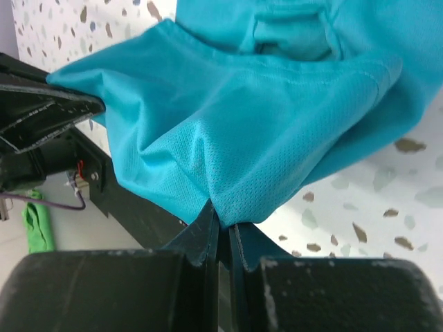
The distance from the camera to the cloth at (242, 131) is 13.3 cm.
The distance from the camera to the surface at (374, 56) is 14.8 cm.
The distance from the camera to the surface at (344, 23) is 16.7 cm.
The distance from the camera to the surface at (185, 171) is 14.5 cm.
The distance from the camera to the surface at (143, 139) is 16.7 cm.
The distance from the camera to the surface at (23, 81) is 19.9 cm.
